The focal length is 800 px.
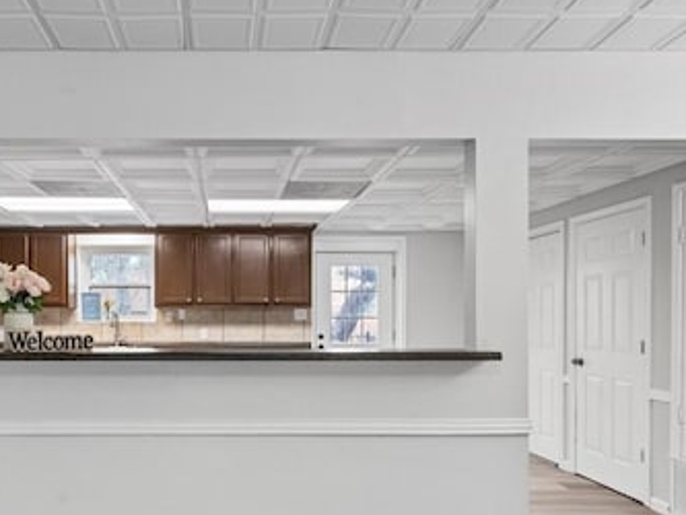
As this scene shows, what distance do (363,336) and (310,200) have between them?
299cm

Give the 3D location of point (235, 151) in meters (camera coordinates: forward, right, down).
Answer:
(4.66, -0.63, -0.62)

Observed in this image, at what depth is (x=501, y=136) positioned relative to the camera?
146 inches

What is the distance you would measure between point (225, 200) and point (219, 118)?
3.02m

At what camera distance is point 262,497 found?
3.45 m

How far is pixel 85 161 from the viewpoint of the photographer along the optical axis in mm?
4850

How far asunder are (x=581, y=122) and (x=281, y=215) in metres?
4.00

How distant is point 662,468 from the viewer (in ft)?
18.1

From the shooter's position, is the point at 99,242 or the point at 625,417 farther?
the point at 99,242

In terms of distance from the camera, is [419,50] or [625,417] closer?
[419,50]

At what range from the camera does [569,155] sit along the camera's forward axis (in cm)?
518

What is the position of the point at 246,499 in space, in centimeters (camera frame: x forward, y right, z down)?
(344, -43, 107)

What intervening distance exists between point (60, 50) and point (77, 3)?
53 cm

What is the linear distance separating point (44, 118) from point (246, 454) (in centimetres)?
174

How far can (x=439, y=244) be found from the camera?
9.28 meters

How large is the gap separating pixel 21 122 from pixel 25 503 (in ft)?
5.52

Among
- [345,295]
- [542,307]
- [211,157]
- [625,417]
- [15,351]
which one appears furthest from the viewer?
[345,295]

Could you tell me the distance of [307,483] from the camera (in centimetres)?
349

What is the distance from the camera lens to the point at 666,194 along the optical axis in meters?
5.61

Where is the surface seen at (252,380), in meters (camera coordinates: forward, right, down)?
(3.49, -0.40, 0.54)

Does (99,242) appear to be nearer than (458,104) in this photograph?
No

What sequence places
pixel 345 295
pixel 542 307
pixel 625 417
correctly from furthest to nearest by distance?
pixel 345 295, pixel 542 307, pixel 625 417

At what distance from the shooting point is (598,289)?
256 inches
